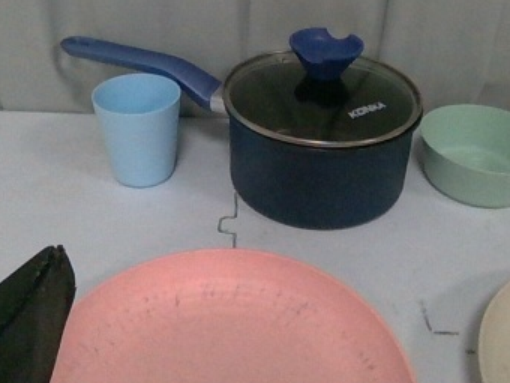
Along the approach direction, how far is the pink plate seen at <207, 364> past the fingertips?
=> 7.1 inches.
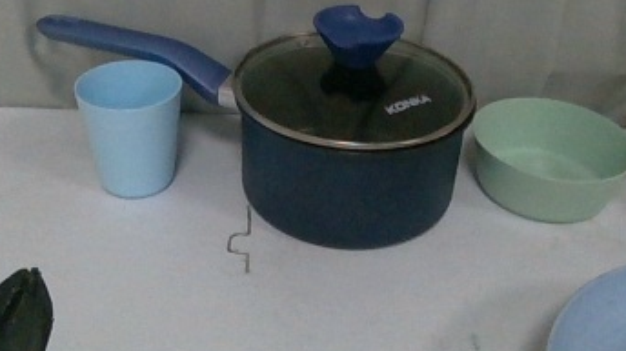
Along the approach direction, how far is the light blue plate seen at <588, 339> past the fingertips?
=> 8.3 inches.
